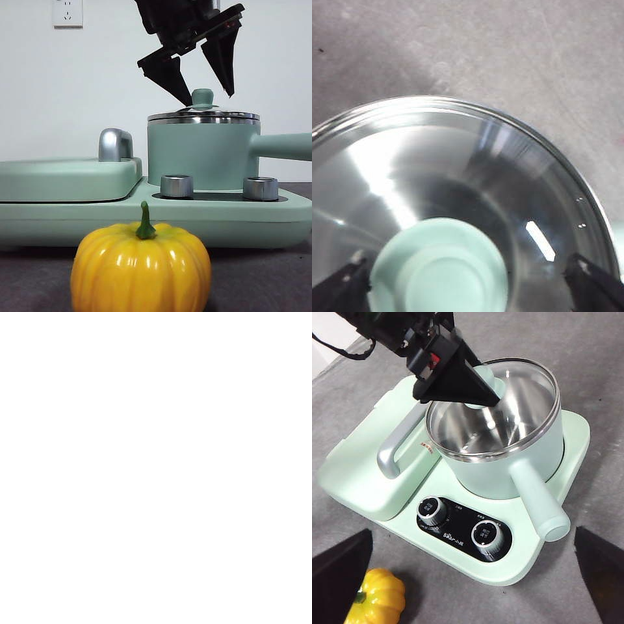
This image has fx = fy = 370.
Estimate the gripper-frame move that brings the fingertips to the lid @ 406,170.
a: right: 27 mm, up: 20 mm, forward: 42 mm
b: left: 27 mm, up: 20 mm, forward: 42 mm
b
